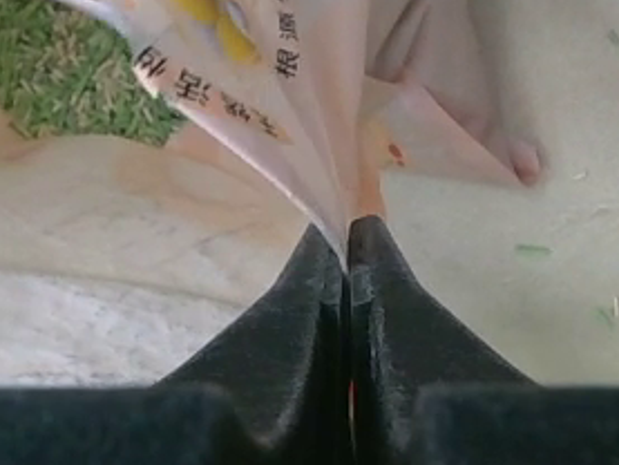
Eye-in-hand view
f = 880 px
Depth to pixel column 613, row 103, please. Report lengths in metres. Digits only. 0.259
How far back from the lens is pixel column 568, row 63? Report lengths in metres. Digits only. 0.263
Tell me how far into the scene pixel column 327, row 260 sits, measured from the camera. Report lengths in metres. Digits only. 0.121
What distance is pixel column 412, row 340 from the camera at? Report lengths in metres. Digits only. 0.092
Camera-to-pixel column 146, row 273 range? Report lengths in metres. Digits only. 0.159
Find the depth of pixel column 39, row 363. Report lengths in metres. Digits only. 0.151
If I'm looking through this camera, how far away is pixel column 363, row 293? Report lengths in metres. Digits only. 0.107
Pixel column 39, row 363 from pixel column 327, row 260, distance? Report lengths in metres. Digits only. 0.059
